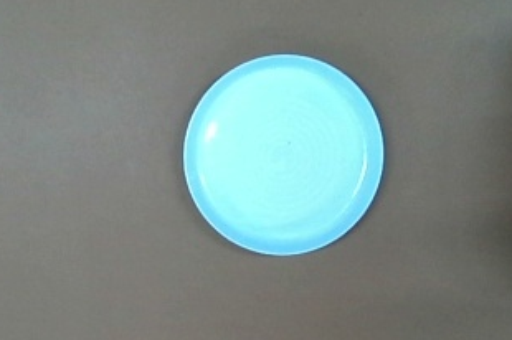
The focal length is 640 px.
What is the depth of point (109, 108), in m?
0.62
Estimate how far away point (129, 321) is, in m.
0.65
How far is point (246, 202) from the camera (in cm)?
61.6
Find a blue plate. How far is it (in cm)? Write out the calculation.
Position in the image: (283, 136)
Edge pixels: (283, 55), (283, 255)
Size in pixels = 255 - 55 = 200 px
Real size ~ 18.5 cm
Depth = focal length * real size / size in pixels = 640 * 18.5 / 200 = 59.2 cm
